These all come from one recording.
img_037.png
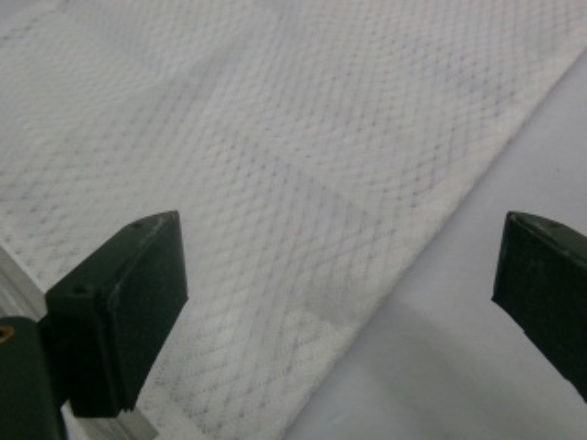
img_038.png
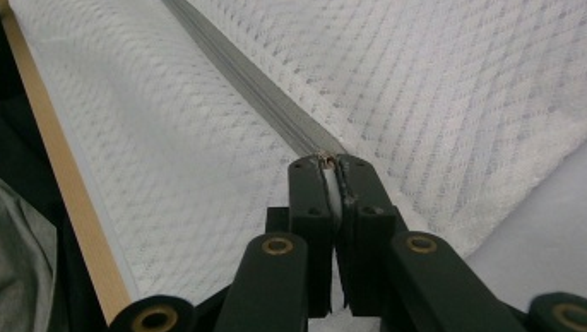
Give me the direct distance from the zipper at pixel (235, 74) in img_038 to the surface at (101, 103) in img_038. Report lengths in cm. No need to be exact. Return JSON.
{"estimate_cm": 9}
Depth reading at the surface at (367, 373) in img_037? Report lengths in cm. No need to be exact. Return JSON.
{"estimate_cm": 13}
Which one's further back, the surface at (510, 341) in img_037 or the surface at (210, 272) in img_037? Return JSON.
{"estimate": "surface at (210, 272) in img_037"}
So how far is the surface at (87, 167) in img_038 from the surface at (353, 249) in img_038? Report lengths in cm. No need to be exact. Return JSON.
{"estimate_cm": 18}
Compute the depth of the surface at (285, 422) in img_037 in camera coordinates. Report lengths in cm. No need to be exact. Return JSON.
{"estimate_cm": 13}
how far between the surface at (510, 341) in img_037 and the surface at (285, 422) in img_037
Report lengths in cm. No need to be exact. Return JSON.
{"estimate_cm": 8}
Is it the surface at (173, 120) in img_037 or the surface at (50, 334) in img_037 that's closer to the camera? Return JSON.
{"estimate": "surface at (50, 334) in img_037"}
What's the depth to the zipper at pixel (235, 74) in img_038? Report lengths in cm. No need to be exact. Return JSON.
{"estimate_cm": 18}
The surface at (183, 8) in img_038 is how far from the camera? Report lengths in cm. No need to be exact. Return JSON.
{"estimate_cm": 22}
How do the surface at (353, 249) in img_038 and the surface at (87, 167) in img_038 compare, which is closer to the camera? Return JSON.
{"estimate": "surface at (353, 249) in img_038"}
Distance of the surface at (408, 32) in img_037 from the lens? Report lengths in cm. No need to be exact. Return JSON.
{"estimate_cm": 21}
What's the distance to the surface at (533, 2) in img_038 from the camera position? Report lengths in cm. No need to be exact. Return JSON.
{"estimate_cm": 13}
